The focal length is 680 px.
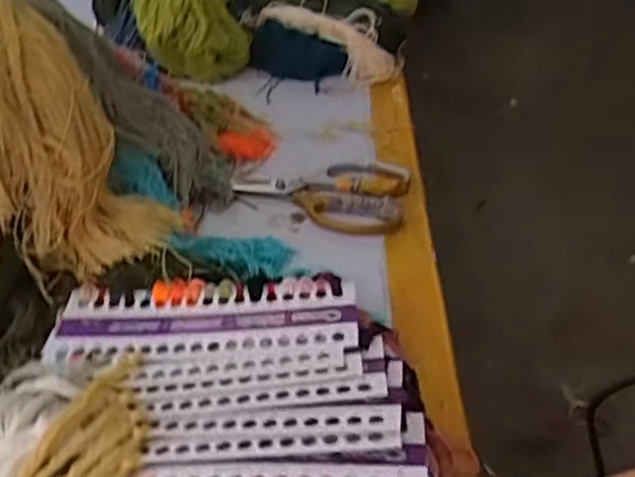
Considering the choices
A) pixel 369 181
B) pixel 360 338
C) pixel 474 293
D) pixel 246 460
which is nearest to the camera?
pixel 246 460

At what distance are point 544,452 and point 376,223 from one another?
2.564 ft

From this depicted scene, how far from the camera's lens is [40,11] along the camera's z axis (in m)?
0.570

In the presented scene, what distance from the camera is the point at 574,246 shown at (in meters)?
1.927

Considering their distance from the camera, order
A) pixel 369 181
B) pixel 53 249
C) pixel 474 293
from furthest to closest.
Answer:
pixel 474 293 > pixel 369 181 > pixel 53 249

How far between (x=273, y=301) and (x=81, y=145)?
0.685ft

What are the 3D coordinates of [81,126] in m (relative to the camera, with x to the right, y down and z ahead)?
(-0.200, -0.095, 0.558)

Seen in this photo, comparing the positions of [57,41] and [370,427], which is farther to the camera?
[57,41]

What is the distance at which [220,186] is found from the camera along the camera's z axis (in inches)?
28.28

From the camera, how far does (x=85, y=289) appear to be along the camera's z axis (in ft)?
1.890

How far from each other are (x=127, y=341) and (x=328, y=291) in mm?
166

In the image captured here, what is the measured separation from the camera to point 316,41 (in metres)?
0.927

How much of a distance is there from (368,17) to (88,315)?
0.586m

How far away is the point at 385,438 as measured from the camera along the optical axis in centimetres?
41.4

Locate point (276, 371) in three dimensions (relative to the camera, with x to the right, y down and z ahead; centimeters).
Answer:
(-2.9, 9.3, 48.2)

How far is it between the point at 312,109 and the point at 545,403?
2.516 ft

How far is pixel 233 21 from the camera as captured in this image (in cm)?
93.9

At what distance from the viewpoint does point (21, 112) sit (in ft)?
1.718

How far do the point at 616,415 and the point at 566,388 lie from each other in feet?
0.315

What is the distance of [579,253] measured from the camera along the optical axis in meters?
1.931

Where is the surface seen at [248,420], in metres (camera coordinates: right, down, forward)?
(-0.045, 0.118, 0.444)

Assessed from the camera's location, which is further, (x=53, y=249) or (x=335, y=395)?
(x=53, y=249)

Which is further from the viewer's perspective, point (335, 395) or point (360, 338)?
point (360, 338)
